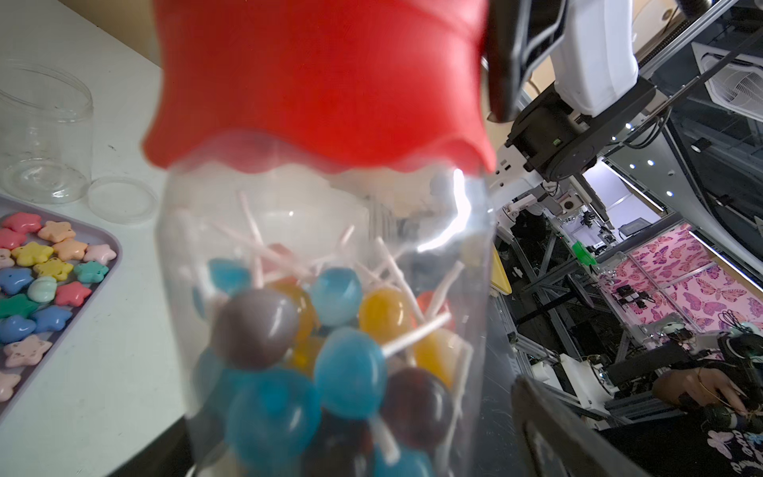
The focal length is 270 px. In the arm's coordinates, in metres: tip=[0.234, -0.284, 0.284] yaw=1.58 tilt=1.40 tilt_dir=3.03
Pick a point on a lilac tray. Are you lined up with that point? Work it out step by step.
Lilac tray: at (93, 235)
Going straight down, the gripper lands: below the image
Offset right in the image: about -0.209 m
Offset up in the image: about 0.188 m
Image right, in the arm's axes = (cos(yaw), sin(yaw)) = (cos(1.58), sin(1.58)) = (-0.009, 1.000)
Image up, in the arm's axes = (-sin(yaw), cos(yaw)) = (-1.000, -0.009)
Move = offset right * image right + offset up * image up = -0.209 * (-0.009, 1.000) + 0.188 * (-1.000, -0.009) = (-0.186, -0.211) m
Target = tip + move = (0.234, -0.284) + (-0.186, -0.211) = (0.048, -0.495) m
Length of the move = sqrt((-0.186)^2 + (-0.211)^2) = 0.281 m
Lined up (within 0.02 m)? 0.281 >= 0.02, so no
